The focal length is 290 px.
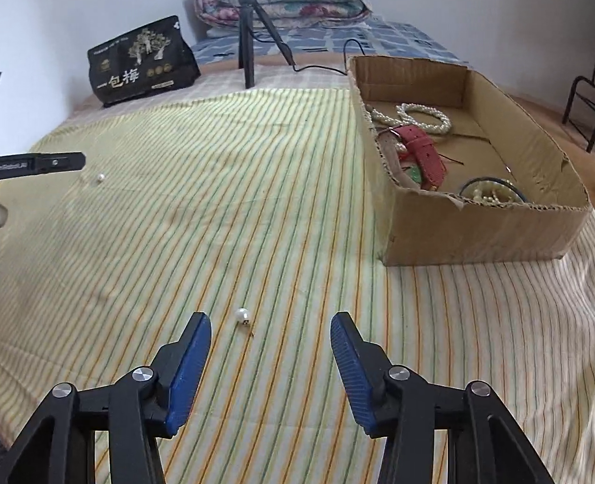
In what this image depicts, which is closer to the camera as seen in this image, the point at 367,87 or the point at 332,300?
the point at 332,300

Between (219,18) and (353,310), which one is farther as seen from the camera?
(219,18)

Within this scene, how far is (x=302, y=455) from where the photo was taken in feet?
0.356

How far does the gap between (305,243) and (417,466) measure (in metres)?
0.159

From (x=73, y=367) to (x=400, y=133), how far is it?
265mm

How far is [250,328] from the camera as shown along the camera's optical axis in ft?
0.511

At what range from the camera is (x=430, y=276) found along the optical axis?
0.550 ft

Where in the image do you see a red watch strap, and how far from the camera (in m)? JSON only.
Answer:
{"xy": [423, 150], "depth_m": 0.158}

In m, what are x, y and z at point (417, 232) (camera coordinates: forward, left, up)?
(0.150, -0.067, 0.005)

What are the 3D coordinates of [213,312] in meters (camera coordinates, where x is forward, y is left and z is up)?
(0.163, 0.050, -0.042)

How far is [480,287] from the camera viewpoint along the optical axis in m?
0.157

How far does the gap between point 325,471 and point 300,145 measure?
258 millimetres

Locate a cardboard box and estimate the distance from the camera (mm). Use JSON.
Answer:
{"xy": [478, 231], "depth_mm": 141}

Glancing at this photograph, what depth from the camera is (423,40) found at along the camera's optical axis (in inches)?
31.94

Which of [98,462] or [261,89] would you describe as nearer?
[98,462]

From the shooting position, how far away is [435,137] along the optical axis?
0.866 feet

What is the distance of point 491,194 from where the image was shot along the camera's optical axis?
200 millimetres

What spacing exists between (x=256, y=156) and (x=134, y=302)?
0.556ft

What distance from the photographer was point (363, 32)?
0.837 metres
